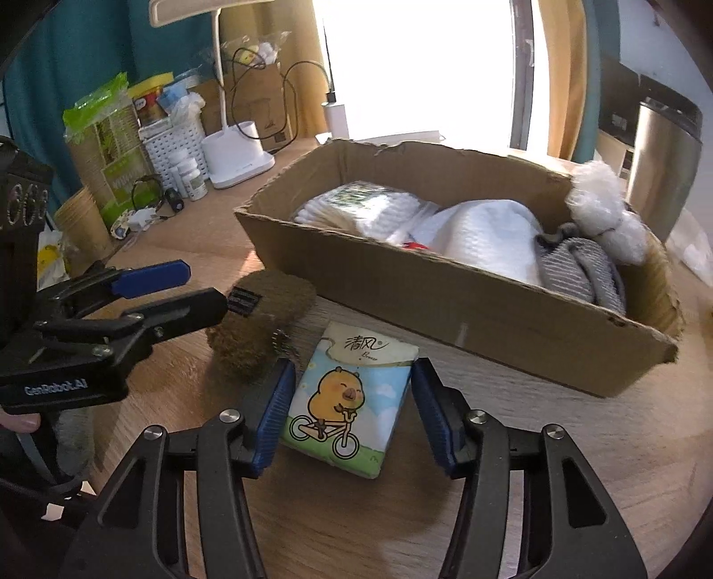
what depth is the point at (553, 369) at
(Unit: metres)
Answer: ~0.109m
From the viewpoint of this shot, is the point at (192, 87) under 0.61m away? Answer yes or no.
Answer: yes
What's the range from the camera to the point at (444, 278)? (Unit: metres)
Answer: ~0.102m
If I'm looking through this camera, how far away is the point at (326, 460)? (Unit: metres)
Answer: ~0.093m
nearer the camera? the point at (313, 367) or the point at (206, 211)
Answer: the point at (313, 367)
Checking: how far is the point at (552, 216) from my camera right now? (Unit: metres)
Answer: ~0.160m
